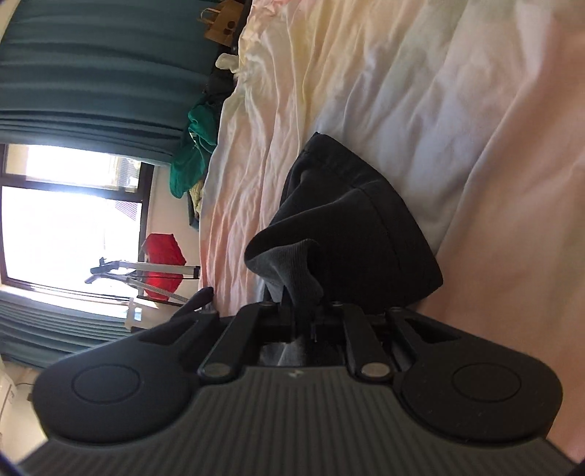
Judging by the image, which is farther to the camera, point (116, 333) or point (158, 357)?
point (116, 333)

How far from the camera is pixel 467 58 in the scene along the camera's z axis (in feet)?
0.42

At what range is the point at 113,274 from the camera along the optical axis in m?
1.12

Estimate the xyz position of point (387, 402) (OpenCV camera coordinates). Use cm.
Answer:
(1.9, 3.7, 4.6)

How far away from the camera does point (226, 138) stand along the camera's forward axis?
0.58 m

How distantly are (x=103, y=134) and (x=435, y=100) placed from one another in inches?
67.66

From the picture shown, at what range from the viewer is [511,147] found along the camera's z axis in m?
0.10

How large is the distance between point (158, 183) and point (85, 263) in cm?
91.0

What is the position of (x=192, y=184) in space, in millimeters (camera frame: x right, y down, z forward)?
(-589, -241, 1437)

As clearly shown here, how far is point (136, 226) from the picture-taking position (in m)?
1.74

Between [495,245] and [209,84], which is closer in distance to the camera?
[495,245]

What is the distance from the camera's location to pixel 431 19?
15.7 cm

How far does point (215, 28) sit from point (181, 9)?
430 mm

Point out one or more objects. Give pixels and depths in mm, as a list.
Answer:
- black garment [350,227]: 147 mm
- paper bag [223,26]: 1178 mm
- wrinkled pastel sheet [402,91]: 196 mm
- rack [159,268]: 1192 mm

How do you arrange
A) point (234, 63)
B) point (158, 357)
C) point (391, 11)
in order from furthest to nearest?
point (234, 63)
point (391, 11)
point (158, 357)

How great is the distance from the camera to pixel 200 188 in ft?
4.71

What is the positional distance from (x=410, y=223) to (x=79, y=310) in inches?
84.68

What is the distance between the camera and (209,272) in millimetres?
610
